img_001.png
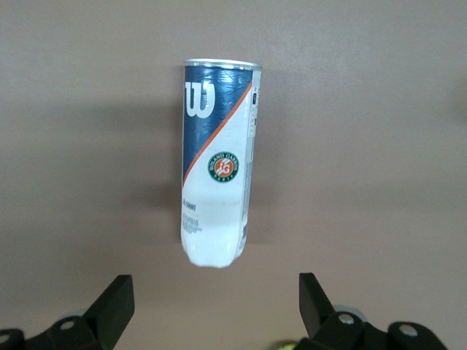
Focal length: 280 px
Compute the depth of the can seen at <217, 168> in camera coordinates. about 26.7 cm
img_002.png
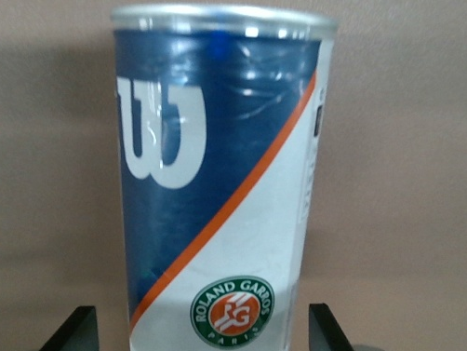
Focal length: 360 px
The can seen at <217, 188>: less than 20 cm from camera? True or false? true
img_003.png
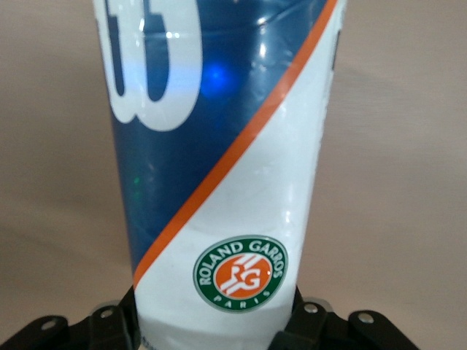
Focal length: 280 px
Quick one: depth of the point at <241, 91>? about 7.4 cm
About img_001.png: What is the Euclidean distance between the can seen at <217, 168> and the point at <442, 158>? about 27.2 cm
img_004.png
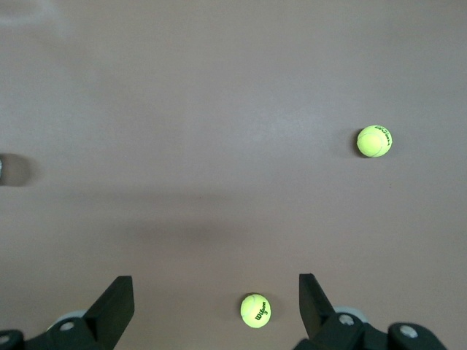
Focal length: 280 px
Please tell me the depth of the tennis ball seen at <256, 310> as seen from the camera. about 60.8 cm
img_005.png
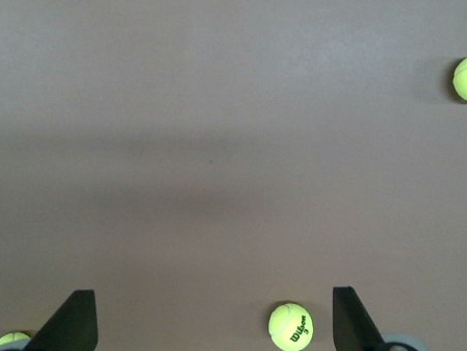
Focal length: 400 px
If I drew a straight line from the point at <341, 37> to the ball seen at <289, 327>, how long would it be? about 42.9 cm
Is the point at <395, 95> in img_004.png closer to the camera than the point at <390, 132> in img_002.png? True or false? false
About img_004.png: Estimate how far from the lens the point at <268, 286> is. about 66.3 cm
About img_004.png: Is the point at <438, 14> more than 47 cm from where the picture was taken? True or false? true
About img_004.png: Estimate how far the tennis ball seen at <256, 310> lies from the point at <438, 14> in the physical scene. about 74.2 cm
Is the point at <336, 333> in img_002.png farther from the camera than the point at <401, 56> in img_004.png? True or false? false
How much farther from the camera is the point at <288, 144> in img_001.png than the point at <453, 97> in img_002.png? 15.9 cm
